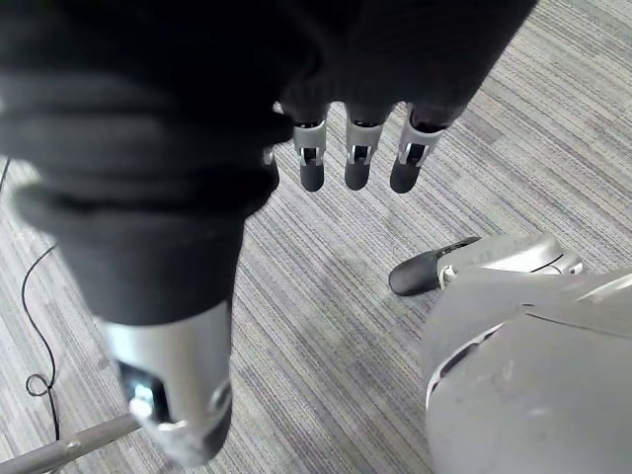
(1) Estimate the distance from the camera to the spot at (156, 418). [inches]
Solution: From the look of it, the spot at (156, 418) is 3.8 inches from the camera.
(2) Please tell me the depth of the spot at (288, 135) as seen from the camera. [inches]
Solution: The distance between the lens and the spot at (288, 135) is 2.7 inches.
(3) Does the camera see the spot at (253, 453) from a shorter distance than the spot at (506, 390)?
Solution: no
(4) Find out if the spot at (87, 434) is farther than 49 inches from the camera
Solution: no
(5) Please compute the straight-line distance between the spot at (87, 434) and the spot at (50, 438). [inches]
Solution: The spot at (87, 434) and the spot at (50, 438) are 10.8 inches apart.
